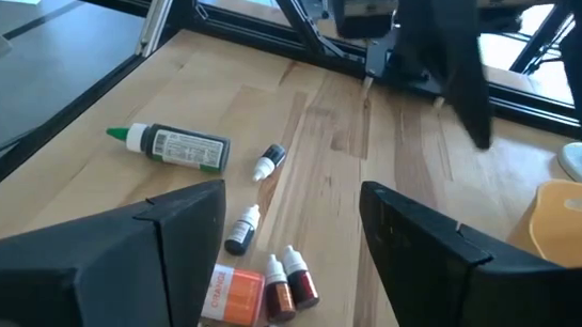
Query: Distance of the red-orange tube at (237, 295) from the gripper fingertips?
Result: 14.8 centimeters
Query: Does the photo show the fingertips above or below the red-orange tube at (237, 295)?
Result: above
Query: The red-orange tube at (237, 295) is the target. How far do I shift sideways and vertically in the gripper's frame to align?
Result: 2.9 centimeters to the left and 12.2 centimeters down
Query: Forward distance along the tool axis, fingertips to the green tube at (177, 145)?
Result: 20.2 centimeters
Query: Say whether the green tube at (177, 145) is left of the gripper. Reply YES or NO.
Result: YES
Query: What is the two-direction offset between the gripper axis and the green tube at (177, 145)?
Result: 9.2 centimeters to the left and 6.7 centimeters down
